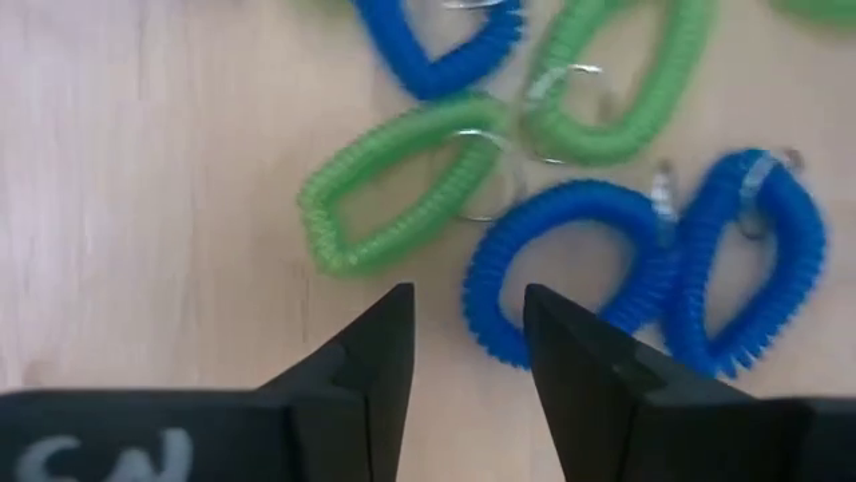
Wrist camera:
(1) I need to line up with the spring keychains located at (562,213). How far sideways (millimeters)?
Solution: right 24
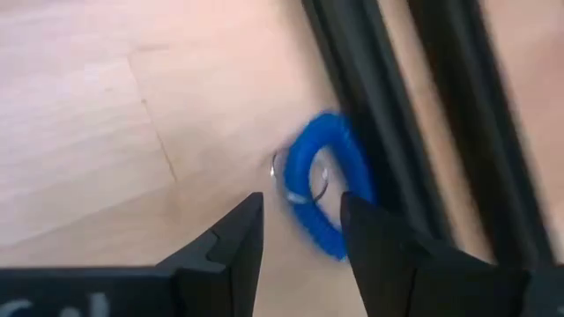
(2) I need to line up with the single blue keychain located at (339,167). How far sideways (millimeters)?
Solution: right 12
